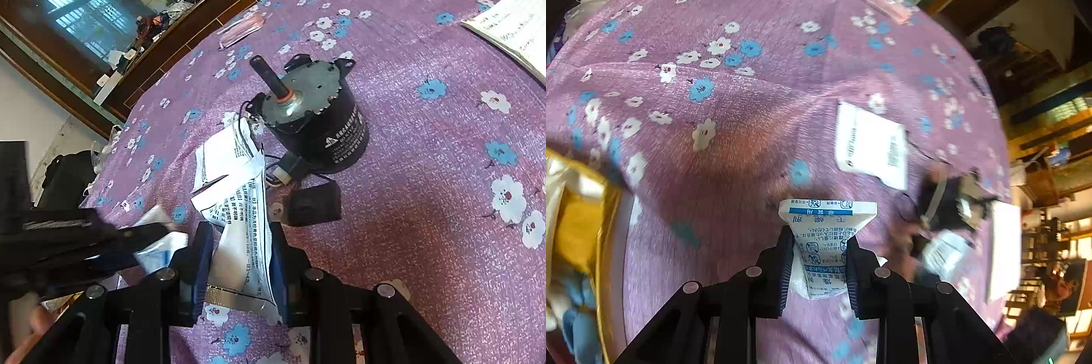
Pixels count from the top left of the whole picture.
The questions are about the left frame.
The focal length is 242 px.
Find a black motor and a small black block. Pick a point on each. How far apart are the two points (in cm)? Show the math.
Black motor: pixel (316, 120), depth ≈ 12.0 cm
Small black block: pixel (313, 204), depth ≈ 13.8 cm
Gap across the image ≈ 4.7 cm
Depth gap = 13.8 − 12.0 = 1.8 cm
Total distance = √(gap across the image² + depth gap²) = √(4.7² + 1.8²) = 5.0 cm
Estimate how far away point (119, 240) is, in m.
0.14
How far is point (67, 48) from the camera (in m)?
1.13
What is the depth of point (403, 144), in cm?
12.2
